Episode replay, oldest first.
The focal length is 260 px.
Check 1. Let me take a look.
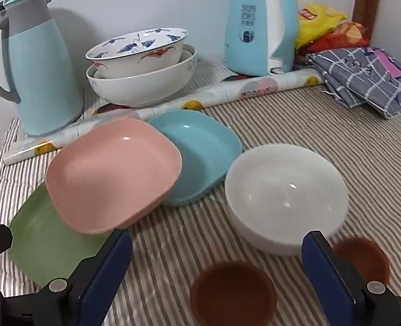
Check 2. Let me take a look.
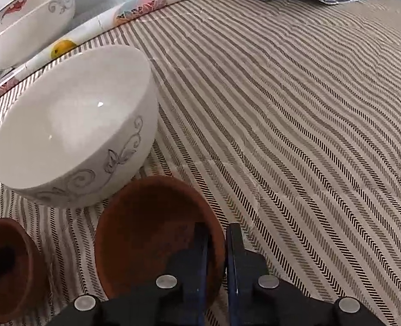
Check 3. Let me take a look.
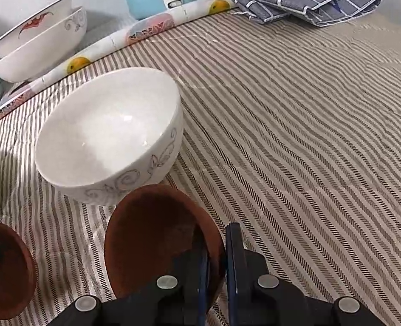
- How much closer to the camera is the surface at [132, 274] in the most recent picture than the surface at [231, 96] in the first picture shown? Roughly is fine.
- 30 cm
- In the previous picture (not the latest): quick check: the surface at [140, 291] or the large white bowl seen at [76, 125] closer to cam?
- the surface at [140, 291]
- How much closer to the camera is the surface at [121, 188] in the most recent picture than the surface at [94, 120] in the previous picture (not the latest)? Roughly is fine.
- 3 cm
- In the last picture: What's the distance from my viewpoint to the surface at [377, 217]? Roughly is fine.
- approx. 16 cm
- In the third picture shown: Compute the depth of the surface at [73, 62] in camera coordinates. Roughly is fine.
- approx. 34 cm
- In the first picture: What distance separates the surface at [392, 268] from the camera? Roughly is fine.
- approx. 22 cm
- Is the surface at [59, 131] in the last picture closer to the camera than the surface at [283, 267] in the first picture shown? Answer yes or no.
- yes
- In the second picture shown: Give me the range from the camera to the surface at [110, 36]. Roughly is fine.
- approx. 31 cm
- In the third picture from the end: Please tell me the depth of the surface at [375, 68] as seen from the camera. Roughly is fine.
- approx. 45 cm
